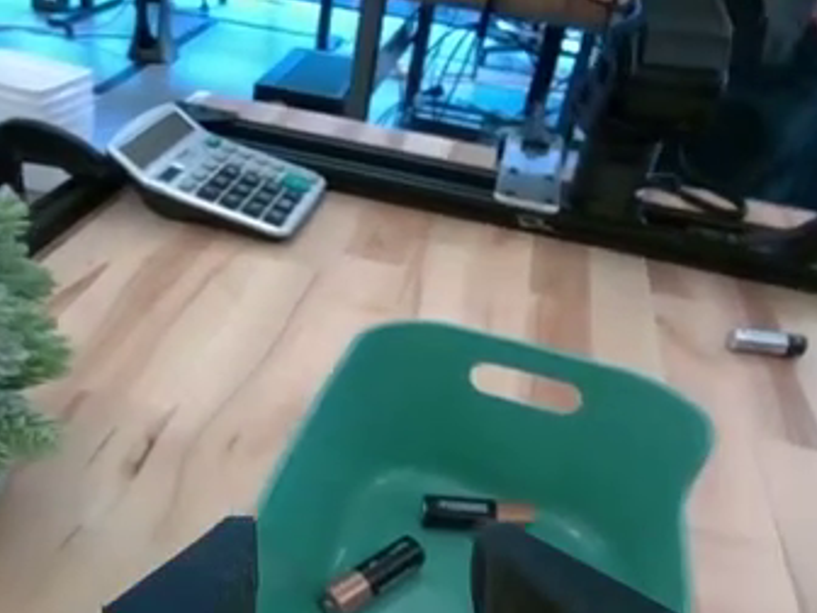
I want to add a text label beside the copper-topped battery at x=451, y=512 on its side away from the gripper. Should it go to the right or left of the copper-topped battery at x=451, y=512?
right
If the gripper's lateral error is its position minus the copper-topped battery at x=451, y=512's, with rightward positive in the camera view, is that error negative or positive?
negative
